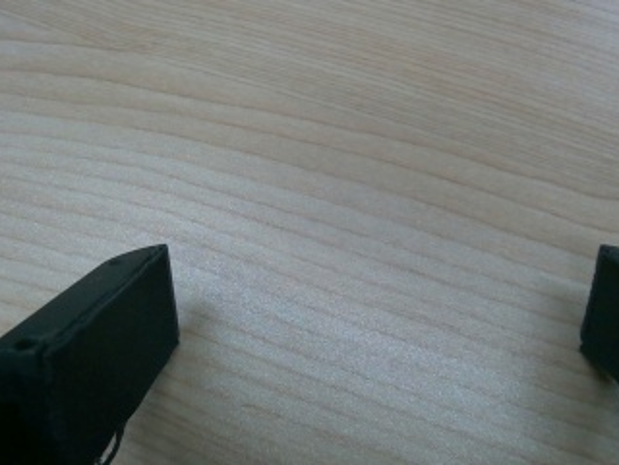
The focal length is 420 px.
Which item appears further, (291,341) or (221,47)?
(221,47)

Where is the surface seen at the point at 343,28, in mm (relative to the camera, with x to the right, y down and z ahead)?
(12, -70, 142)

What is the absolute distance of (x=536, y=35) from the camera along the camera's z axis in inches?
5.34

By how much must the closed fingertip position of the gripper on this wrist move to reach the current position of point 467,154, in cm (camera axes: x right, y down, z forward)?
(2.7, -2.9, 0.5)

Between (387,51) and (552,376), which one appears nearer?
(552,376)

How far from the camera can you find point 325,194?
0.11 metres

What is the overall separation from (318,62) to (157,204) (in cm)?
6.7

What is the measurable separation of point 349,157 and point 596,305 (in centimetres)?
7.0

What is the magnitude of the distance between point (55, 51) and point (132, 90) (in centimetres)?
3.5

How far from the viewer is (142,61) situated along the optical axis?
14.1cm

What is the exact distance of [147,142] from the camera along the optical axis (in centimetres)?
12.5

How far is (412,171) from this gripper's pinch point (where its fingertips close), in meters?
0.03

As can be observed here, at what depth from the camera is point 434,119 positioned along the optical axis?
12.2 centimetres

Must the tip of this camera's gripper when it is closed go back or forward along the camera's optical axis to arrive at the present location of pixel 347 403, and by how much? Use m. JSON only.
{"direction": "back", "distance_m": 0.020}

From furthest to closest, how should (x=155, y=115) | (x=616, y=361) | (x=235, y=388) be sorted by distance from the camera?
(x=155, y=115)
(x=235, y=388)
(x=616, y=361)

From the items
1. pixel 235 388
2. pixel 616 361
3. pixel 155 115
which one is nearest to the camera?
pixel 616 361

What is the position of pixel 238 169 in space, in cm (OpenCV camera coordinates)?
(-1.9, -1.8, 11.9)

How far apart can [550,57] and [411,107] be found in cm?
5.2

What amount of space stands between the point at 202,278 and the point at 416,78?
88 mm

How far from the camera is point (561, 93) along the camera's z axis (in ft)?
0.41

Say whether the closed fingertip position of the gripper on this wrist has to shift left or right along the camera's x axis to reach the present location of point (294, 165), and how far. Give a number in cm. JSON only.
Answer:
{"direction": "left", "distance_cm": 2.1}

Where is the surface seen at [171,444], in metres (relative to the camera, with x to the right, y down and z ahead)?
(-0.029, 0.045, 0.091)

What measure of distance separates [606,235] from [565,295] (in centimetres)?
2.1

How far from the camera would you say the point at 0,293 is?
0.352 ft

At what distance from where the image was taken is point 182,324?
0.333 ft

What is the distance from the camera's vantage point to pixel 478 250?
10.3 cm

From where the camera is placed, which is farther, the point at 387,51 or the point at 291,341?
the point at 387,51
